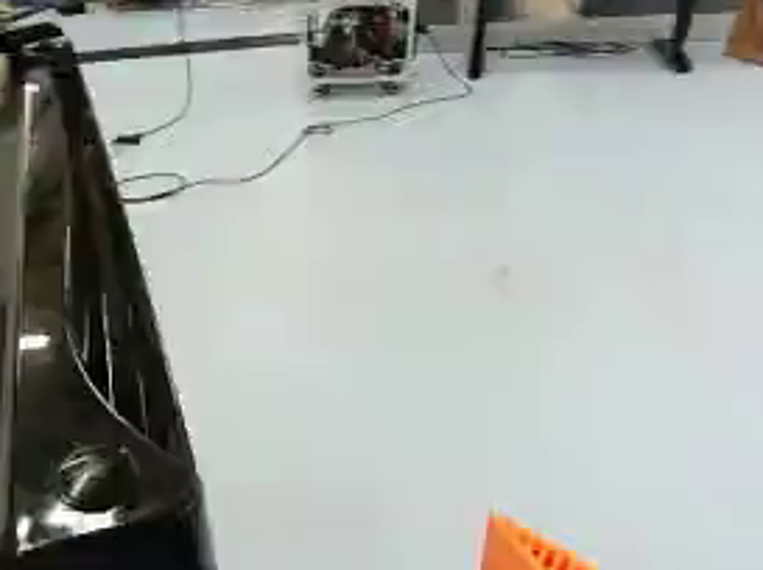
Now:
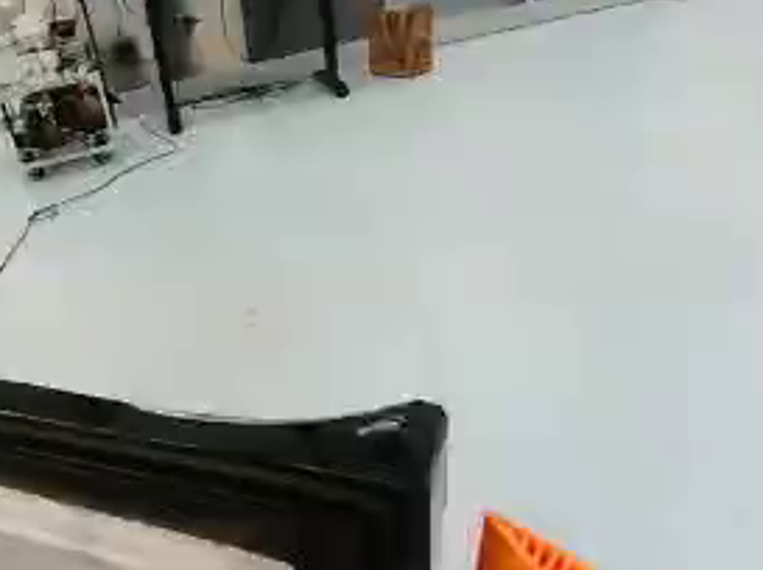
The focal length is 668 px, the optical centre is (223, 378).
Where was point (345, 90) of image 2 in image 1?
[686, 66]
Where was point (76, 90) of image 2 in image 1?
[387, 13]
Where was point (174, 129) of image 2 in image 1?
[474, 73]
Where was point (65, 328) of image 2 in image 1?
[313, 238]
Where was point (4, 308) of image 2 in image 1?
[255, 207]
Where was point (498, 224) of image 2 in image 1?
out of view
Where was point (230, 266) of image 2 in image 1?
[495, 221]
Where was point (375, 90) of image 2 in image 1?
[725, 72]
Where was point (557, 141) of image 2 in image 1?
out of view
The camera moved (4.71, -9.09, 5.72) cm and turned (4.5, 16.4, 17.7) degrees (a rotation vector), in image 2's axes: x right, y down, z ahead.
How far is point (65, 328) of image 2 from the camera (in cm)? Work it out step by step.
Same point in image 1: (313, 238)
Lens distortion: small
With the camera's turn undone = (313, 238) rotated by (-4.5, -16.4, -17.7) degrees = (85, 299)
Disparity in y = 299 - 328 = -29 px
Pixels from centre = 299 - 378 = -79 px
Depth = (focal length * move down - pixels from centre * move ahead) / disparity = (668 * (-9.09) - (-79) * 5.72) / (-29) = (-6072.12 - (-451.88)) / (-29) = -5620.24 / (-29) = 193.8 cm
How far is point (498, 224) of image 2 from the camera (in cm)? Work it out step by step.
Same point in image 1: out of view, so can't triangulate
Depth ≈ 204.4 cm
